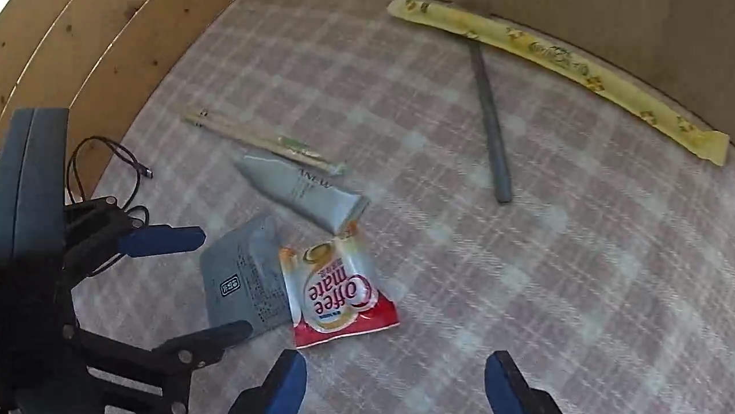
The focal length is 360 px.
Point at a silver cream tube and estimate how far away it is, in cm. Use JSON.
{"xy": [324, 203], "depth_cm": 20.8}
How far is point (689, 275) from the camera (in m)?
0.146
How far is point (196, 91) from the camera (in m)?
0.283
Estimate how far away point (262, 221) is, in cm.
22.0
